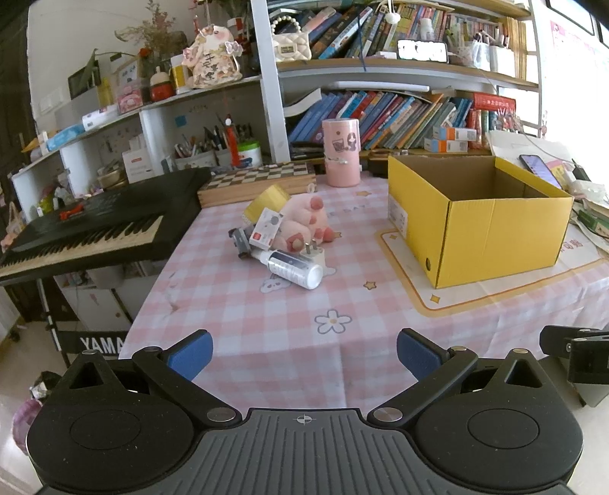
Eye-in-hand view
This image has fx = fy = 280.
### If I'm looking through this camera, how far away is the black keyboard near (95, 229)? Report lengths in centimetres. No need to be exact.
about 62 centimetres

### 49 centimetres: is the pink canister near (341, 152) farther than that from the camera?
yes

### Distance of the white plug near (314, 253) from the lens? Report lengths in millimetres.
about 384 millimetres

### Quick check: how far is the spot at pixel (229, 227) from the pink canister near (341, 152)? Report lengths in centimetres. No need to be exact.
about 31 centimetres

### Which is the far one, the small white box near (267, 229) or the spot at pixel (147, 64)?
the spot at pixel (147, 64)

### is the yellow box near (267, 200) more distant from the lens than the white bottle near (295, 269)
yes

